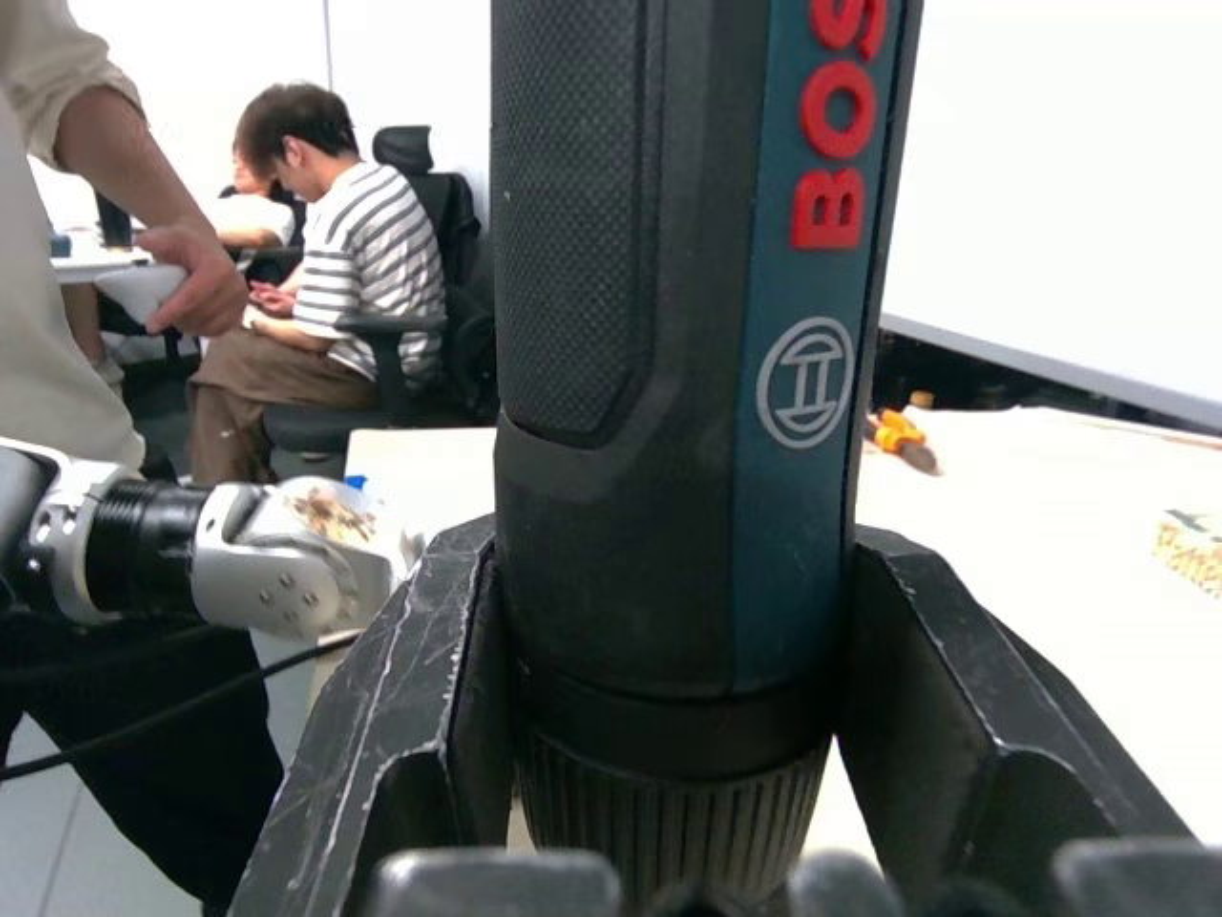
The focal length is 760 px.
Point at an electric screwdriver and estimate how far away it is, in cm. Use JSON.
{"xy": [697, 151], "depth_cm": 5.6}
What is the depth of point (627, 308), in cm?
6.0
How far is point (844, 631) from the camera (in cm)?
7.8
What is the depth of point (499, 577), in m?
0.078
